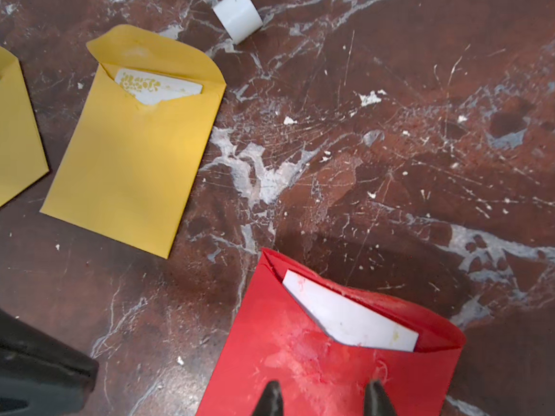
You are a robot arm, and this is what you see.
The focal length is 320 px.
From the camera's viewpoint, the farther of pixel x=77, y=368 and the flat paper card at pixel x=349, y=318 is the flat paper card at pixel x=349, y=318.
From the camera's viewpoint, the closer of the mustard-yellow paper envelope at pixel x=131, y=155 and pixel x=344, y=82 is pixel x=344, y=82.
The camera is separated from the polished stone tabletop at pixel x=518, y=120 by 15 cm.
